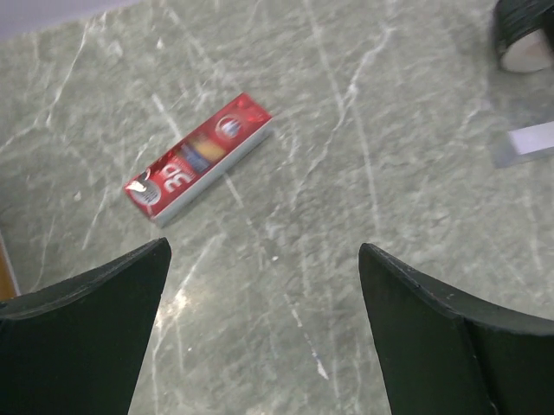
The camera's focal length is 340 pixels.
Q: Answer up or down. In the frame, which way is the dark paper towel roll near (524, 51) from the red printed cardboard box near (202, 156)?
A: up
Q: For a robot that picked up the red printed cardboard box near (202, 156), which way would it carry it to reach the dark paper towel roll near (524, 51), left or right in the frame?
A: right
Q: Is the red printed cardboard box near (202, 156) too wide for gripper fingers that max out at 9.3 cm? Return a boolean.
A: False
